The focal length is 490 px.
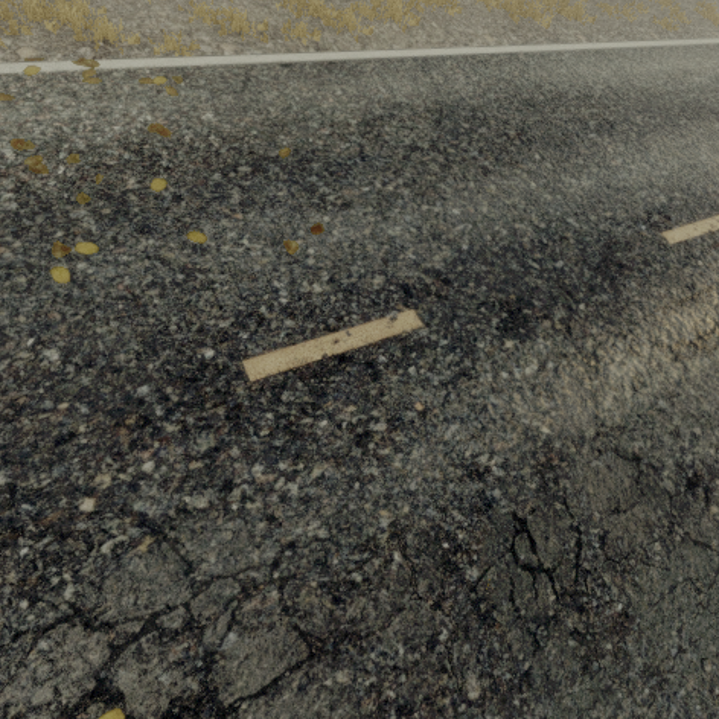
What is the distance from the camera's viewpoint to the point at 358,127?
518cm

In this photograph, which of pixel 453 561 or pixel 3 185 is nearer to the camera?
pixel 453 561

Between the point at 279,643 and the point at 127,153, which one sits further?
the point at 127,153

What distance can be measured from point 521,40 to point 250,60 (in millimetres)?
4521

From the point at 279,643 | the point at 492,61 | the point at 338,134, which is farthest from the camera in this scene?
the point at 492,61

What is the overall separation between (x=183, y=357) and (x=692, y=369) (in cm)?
461

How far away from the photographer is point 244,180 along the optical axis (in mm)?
4391

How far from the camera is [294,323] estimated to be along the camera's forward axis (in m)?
3.78

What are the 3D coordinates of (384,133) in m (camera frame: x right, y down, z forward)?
(0.27, -2.42, 5.24)

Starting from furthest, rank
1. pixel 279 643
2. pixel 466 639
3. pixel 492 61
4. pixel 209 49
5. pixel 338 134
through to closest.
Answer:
pixel 492 61 > pixel 209 49 > pixel 338 134 > pixel 466 639 > pixel 279 643

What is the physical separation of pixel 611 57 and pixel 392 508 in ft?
26.7

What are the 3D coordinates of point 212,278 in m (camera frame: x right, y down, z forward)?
(-1.14, -0.63, 3.80)

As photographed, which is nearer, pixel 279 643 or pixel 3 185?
pixel 279 643

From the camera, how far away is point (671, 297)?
507 cm

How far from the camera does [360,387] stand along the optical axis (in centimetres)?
366

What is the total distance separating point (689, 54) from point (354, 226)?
8192 mm

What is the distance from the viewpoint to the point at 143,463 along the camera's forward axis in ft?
9.94

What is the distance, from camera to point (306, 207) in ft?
14.4

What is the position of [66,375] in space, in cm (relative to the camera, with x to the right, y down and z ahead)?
(-189, 10, 317)

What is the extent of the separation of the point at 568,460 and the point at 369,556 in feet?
5.94

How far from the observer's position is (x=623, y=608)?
135 inches

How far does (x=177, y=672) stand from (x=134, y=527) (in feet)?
2.65

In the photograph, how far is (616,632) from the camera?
333cm
